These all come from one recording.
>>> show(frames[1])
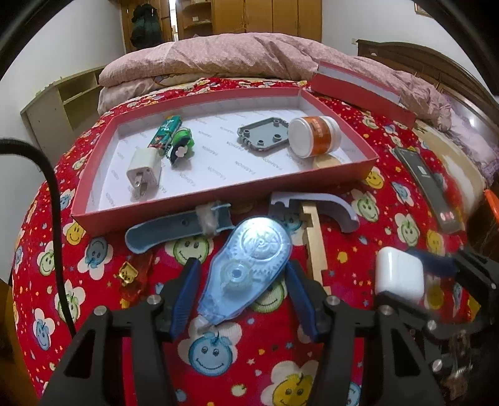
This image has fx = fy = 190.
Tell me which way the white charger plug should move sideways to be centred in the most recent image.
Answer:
Right
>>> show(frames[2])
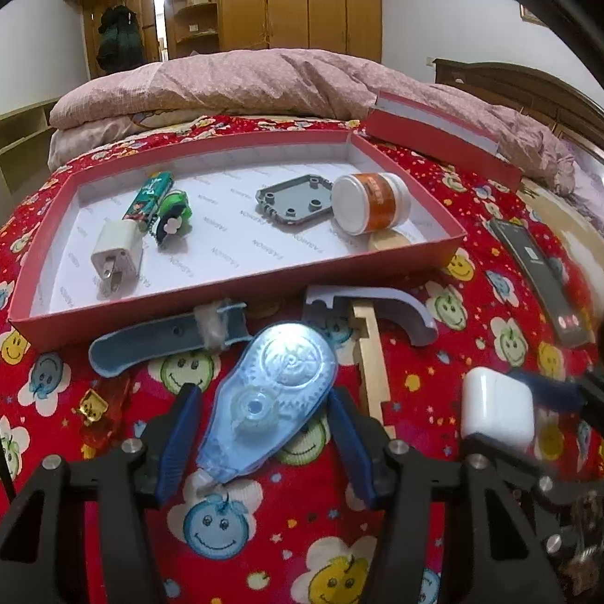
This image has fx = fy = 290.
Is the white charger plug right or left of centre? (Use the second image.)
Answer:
Left
